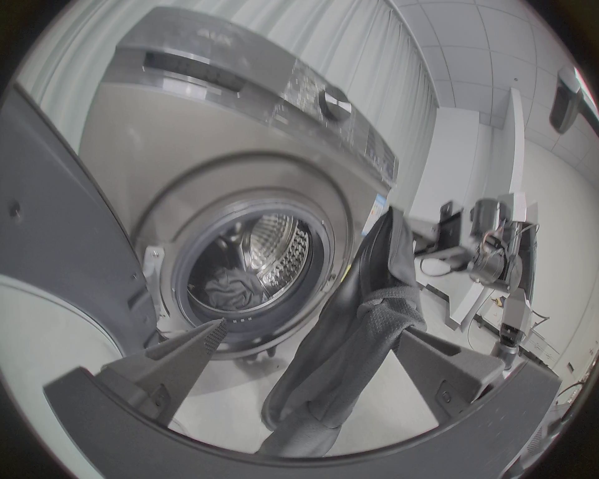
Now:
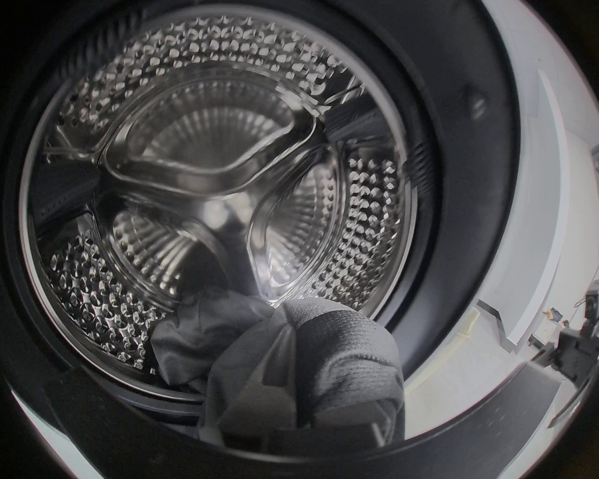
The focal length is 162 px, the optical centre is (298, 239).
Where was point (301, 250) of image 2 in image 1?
[269, 246]
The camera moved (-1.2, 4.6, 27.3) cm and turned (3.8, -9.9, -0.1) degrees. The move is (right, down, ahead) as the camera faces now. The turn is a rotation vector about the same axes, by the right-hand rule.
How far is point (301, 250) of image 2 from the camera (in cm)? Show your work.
In image 1: (269, 246)
Lens distortion: small
Without the rotation = (269, 246) rotated by (-3.8, 9.9, 0.1) degrees = (297, 257)
Disparity in y = 257 − 250 = 7 px, too small to triangulate
Depth ≈ 37.9 cm
